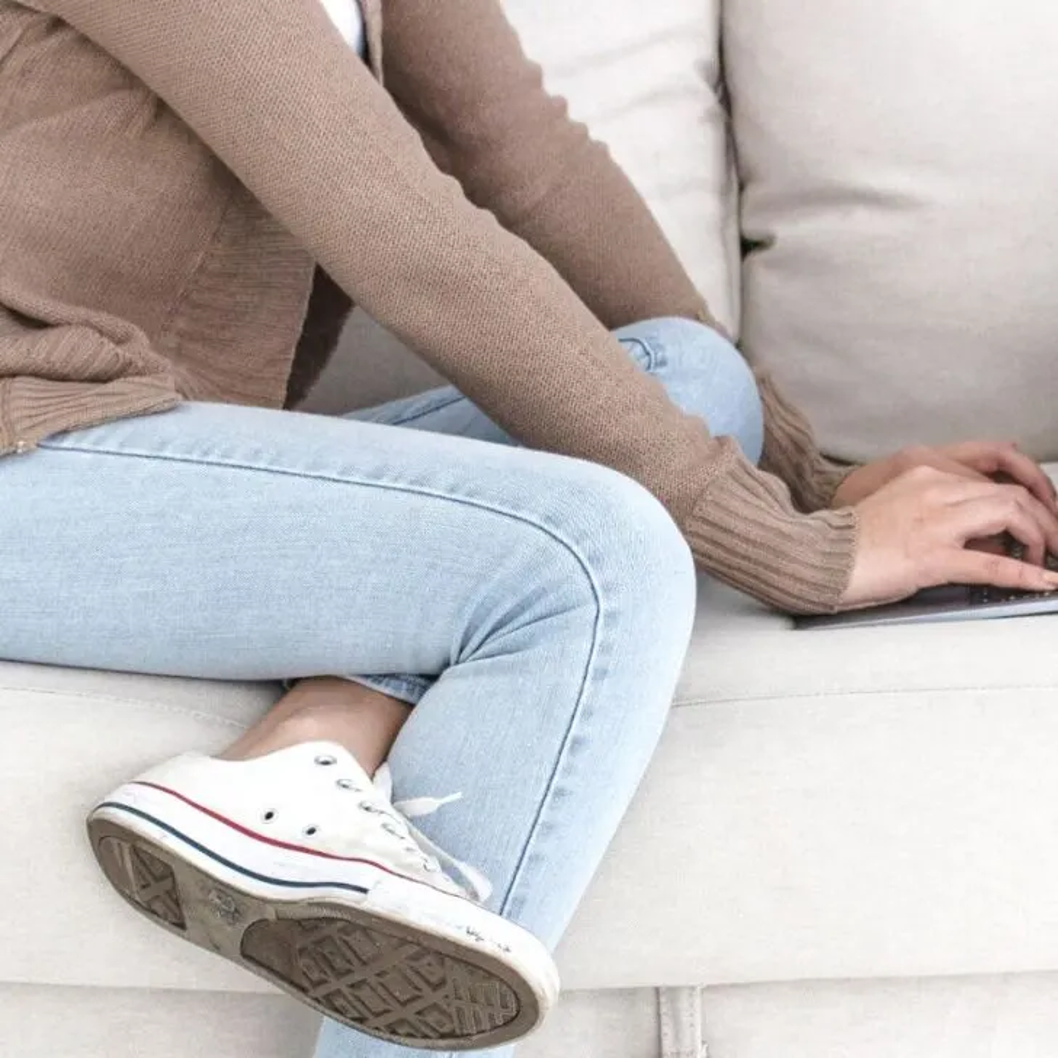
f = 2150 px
What is the maximum extent of the shoe sole, in m? Number only.
0.227
Could you tell me whether the white sneaker would fit into a gap 0.24 meters wide? (yes/no)
Yes.
What is the longest measurement of the white sneaker, in m? Number only.
0.235
If you measured straight from the knitted sweater cuff @ (770, 539) to the shoe sole @ (329, 952) with a ruler, what would you get, in m? Number only.
0.410
